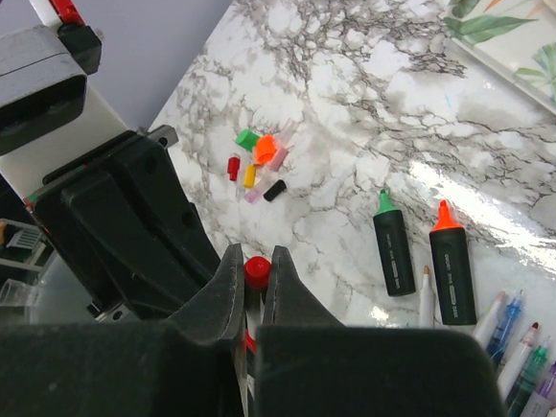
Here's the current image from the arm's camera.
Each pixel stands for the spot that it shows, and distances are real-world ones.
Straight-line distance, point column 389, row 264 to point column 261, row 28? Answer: That's roughly 47.8 centimeters.
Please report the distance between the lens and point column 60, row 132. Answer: Depth: 16.9 centimeters.
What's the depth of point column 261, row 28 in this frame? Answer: Its depth is about 62.5 centimeters.
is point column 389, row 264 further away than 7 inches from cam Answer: Yes
